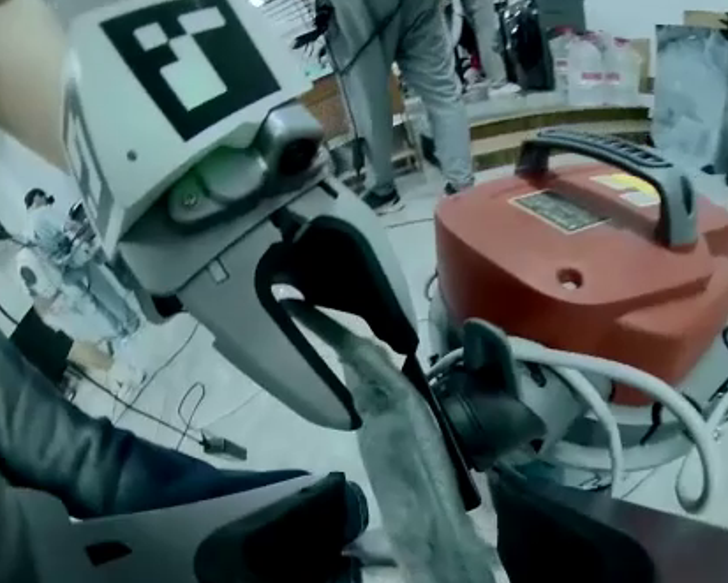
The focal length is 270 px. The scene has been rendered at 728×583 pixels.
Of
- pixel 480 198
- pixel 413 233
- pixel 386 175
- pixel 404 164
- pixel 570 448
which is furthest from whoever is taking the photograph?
pixel 404 164

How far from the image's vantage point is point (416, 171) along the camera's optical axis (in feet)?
5.944

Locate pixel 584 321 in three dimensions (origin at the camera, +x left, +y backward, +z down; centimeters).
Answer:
(-9.6, -9.1, 0.9)

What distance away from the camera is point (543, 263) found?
112 mm

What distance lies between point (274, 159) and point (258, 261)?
4.3cm

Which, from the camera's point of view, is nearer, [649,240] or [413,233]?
[649,240]

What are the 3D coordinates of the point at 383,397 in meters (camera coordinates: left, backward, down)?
(-0.009, -0.125, 0.052)

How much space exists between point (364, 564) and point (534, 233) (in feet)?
1.948

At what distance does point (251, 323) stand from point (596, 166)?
296 mm

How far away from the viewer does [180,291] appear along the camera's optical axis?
0.319ft

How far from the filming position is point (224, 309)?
3.92 inches

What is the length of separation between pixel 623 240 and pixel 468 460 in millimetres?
149

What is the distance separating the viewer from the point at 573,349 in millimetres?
99

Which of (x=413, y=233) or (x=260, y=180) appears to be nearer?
(x=260, y=180)

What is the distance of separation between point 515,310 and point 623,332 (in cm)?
5.3

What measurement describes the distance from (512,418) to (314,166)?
0.521 feet

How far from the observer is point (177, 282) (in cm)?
9.6

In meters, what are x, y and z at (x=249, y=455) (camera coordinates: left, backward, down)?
(0.345, -0.652, 0.442)

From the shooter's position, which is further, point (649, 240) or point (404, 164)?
point (404, 164)

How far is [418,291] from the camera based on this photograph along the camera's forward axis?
84.3 cm

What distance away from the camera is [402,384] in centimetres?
12.3

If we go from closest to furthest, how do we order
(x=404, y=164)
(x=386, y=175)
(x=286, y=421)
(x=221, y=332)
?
(x=221, y=332) < (x=286, y=421) < (x=386, y=175) < (x=404, y=164)

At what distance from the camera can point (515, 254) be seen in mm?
123
